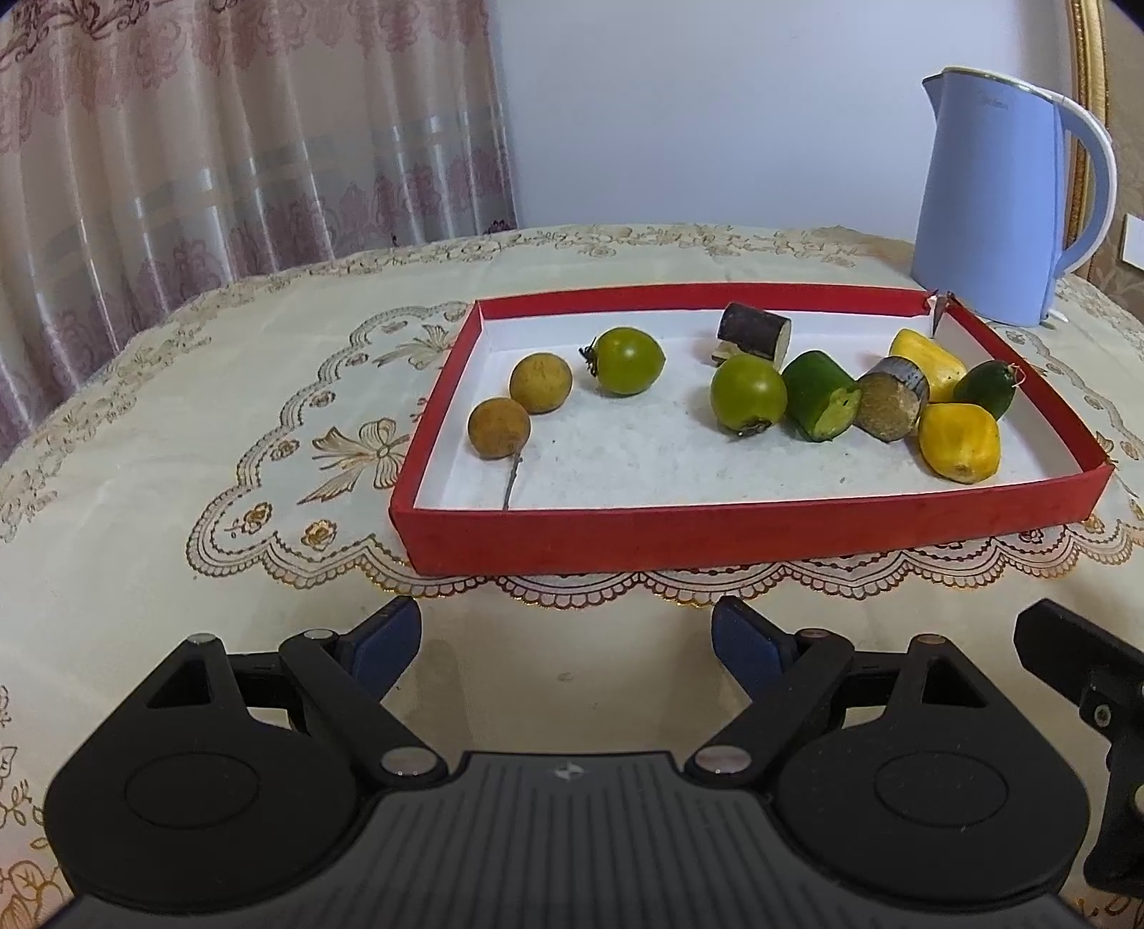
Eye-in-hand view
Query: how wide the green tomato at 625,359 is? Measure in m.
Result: 0.035 meters
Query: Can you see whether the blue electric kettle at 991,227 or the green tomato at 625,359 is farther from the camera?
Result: The blue electric kettle
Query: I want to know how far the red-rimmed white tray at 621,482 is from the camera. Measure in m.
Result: 0.219 meters
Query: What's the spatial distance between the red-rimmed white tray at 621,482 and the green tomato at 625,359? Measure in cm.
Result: 6.7 centimeters
